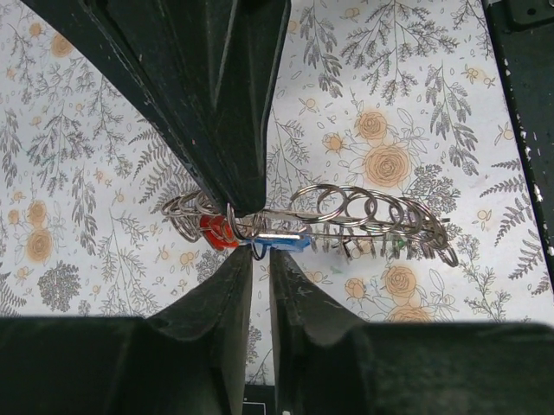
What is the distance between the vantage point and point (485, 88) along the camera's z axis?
0.335 metres

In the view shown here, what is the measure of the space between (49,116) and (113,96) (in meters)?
0.098

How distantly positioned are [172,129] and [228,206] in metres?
0.032

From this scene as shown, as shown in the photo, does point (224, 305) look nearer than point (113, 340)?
No

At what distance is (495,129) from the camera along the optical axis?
12.96 inches

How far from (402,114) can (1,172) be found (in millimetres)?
496

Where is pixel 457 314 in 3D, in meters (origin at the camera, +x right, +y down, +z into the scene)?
(0.154, 0.091, 0.319)

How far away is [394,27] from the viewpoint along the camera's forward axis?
14.29 inches

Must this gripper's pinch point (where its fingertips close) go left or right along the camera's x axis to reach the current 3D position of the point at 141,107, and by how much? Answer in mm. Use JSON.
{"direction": "left", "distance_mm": 33}

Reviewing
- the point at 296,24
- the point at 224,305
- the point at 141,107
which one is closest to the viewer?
the point at 224,305

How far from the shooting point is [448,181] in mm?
334

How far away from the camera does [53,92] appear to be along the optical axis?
18.33 inches

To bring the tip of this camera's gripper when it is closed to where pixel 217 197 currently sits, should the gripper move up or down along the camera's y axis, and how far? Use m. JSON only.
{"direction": "up", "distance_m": 0.024}

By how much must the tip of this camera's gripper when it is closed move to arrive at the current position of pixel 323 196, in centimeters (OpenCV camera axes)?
(5.1, -3.1, 20.7)

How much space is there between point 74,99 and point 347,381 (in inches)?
20.36

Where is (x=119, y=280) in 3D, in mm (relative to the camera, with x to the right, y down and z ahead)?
(-177, 82, 408)

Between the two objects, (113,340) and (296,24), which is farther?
(296,24)

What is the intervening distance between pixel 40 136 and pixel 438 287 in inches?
19.31

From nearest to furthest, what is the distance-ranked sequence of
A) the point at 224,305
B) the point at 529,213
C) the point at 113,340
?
the point at 113,340, the point at 224,305, the point at 529,213

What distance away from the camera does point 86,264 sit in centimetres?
42.1

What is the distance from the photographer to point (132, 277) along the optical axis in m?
0.403

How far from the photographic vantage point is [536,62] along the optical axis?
0.326 metres

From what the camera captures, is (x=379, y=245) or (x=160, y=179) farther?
(x=160, y=179)

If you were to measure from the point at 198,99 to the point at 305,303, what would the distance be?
6.2 centimetres

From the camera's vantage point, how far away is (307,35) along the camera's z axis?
0.385 m

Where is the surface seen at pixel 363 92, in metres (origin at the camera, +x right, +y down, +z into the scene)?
(0.083, -0.111, 0.363)

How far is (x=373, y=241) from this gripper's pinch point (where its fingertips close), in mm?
218
